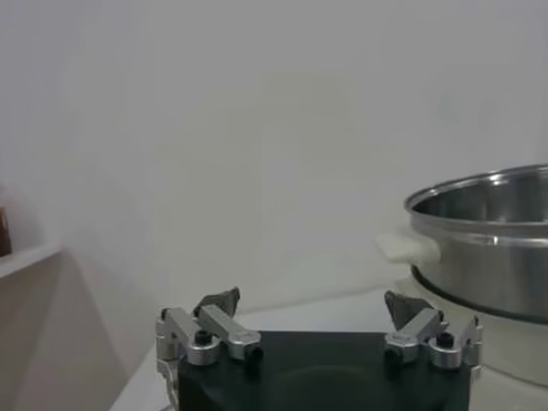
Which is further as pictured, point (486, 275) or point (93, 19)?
point (93, 19)

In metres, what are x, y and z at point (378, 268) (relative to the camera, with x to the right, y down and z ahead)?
(0.204, 0.122, 0.697)

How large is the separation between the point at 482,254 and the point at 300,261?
0.447 m

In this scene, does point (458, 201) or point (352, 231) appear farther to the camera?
point (352, 231)

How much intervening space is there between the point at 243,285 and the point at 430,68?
52.7 centimetres

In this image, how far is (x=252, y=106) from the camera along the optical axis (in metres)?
0.662

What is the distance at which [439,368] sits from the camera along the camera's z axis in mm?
138

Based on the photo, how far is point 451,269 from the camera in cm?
30.8

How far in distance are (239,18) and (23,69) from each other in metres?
0.392

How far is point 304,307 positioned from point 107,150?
46.5 centimetres

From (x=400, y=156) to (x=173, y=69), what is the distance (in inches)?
17.13

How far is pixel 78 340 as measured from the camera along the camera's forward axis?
765 millimetres

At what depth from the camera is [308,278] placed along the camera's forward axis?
2.329 feet

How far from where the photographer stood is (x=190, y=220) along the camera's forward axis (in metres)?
0.705

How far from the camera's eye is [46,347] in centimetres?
77.3

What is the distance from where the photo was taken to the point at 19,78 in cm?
67.8

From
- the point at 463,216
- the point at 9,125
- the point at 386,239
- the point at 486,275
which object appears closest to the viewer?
the point at 486,275

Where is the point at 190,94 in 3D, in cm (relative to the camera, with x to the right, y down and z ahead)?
(-14.8, -19.7, 66.5)

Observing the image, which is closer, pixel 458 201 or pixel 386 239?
pixel 386 239

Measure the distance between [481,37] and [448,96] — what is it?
11.4 cm

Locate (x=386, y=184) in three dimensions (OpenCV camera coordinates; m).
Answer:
(0.211, -0.038, 0.671)

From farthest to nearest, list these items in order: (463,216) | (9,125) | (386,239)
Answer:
(9,125)
(463,216)
(386,239)

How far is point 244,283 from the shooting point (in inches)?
28.32
